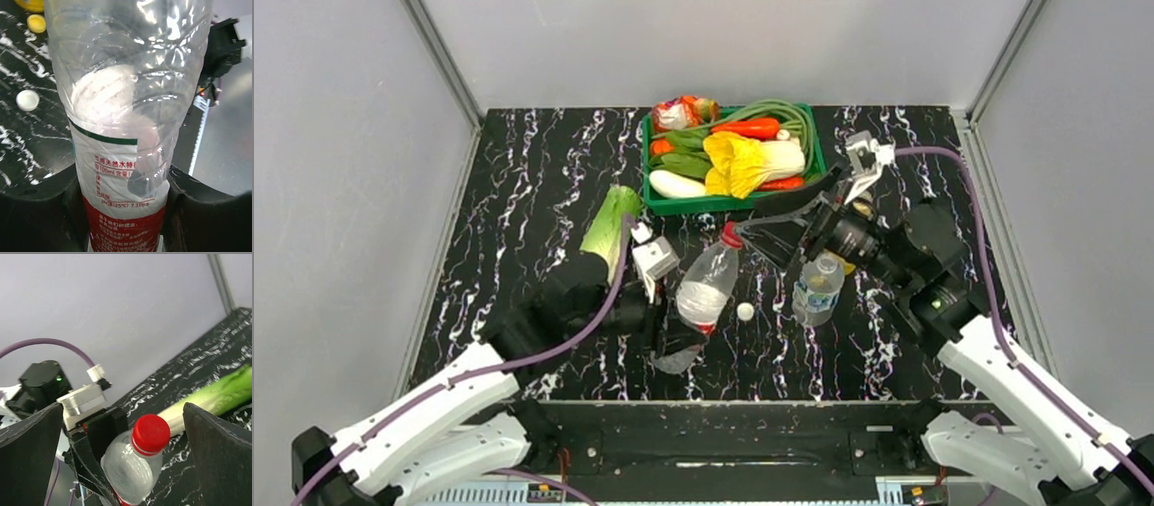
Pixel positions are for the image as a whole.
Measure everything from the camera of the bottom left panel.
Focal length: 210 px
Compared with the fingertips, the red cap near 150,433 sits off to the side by 2.3cm right.
